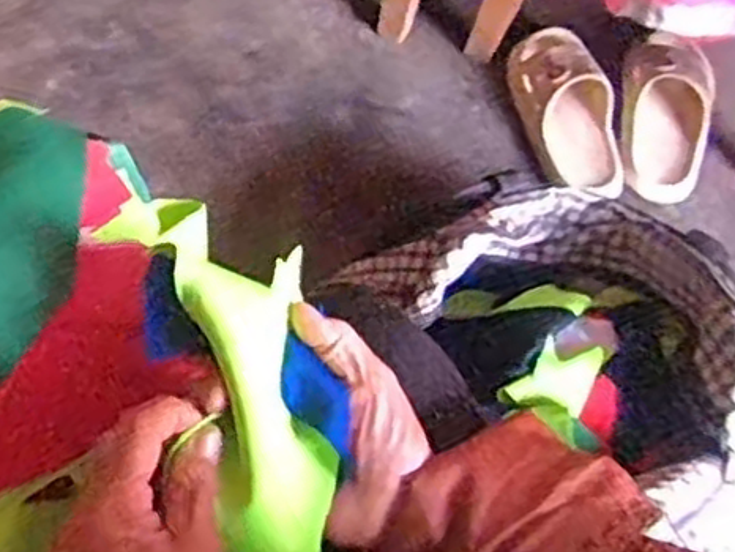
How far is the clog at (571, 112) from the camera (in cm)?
112.0
